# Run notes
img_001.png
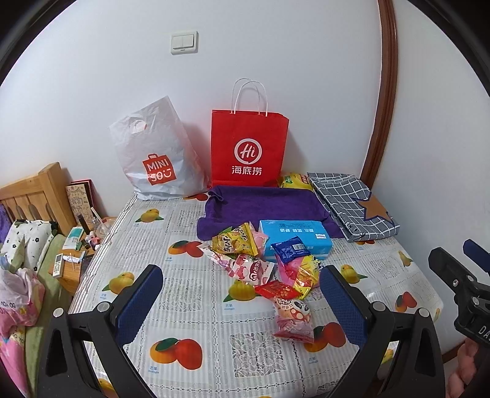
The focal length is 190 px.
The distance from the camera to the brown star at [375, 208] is 22.0 inches.
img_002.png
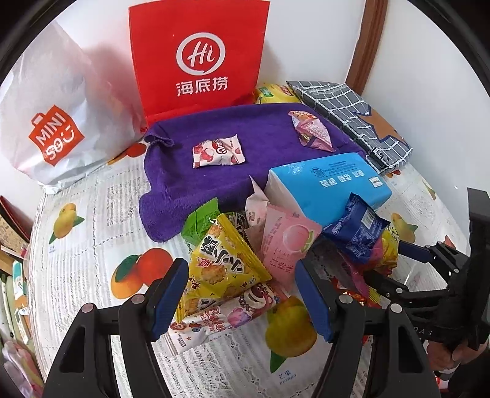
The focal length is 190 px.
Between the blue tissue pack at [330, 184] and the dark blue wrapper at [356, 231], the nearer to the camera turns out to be the dark blue wrapper.
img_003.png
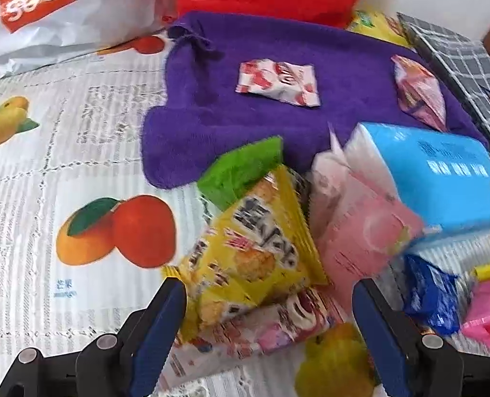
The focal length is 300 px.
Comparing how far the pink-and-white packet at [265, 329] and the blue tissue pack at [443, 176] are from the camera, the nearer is the pink-and-white packet.
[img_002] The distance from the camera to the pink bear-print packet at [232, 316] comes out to 5.3 inches.
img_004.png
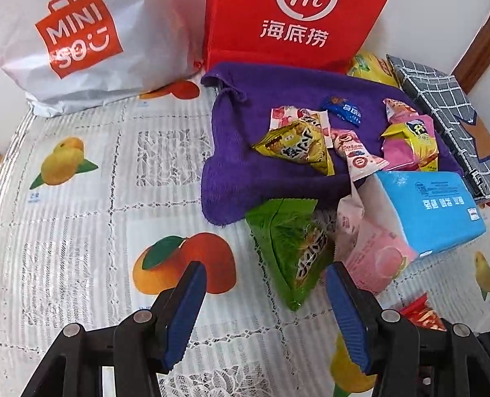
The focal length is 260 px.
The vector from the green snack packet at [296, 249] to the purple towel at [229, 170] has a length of 3.2 inches.
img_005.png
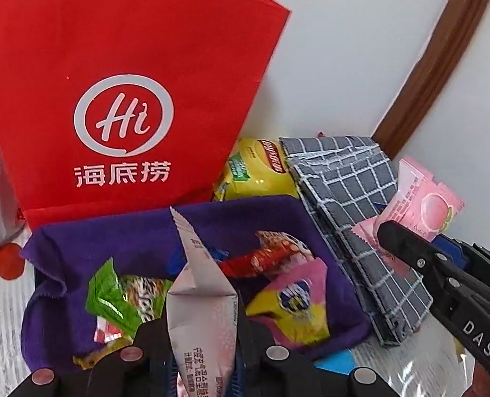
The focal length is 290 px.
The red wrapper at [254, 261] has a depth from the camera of 11.4 inches.
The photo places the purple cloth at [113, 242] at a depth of 11.5 inches.
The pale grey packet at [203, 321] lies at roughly 3.1 inches from the camera.
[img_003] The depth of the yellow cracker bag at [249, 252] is 5.1 inches.
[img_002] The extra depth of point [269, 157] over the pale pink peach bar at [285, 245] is 5.3 inches.
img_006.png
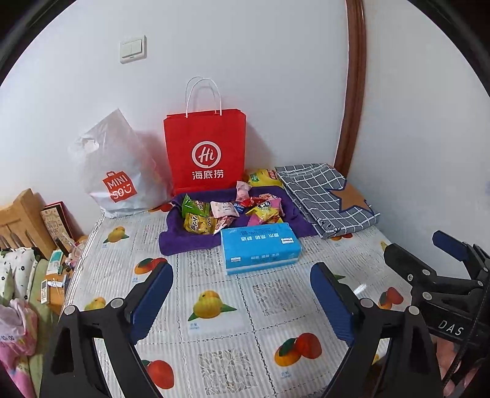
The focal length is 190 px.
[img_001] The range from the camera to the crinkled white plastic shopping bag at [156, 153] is 18.8 inches.
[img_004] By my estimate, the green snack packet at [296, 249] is 7.0 inches from the camera.
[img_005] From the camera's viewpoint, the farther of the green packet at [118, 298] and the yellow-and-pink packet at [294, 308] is the yellow-and-pink packet.
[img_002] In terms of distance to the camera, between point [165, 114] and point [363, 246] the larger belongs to point [165, 114].
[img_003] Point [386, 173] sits 6.5 inches from the camera.
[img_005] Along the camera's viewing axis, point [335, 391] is 2.5 inches out.
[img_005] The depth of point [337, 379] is 2.6 inches.
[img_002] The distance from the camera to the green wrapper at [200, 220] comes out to 6.6 inches.
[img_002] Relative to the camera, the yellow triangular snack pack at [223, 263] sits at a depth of 5.3 inches.
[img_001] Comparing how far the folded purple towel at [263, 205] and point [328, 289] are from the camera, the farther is the folded purple towel at [263, 205].
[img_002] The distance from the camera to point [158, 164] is 8.6 inches.
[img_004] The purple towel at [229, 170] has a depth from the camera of 8.0 inches.
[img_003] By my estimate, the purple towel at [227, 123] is 8.1 inches from the camera.
